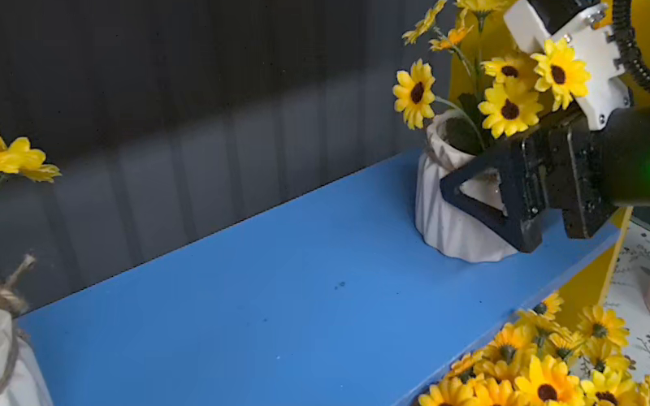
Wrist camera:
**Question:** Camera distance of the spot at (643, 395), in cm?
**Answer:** 30.8 centimetres.

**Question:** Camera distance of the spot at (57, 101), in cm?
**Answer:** 46.6 centimetres.

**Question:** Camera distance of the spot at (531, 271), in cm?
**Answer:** 39.1 centimetres.

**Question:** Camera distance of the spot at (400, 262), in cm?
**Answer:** 40.6 centimetres.

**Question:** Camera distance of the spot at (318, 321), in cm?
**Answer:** 36.2 centimetres.

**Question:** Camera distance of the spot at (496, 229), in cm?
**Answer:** 33.9 centimetres.

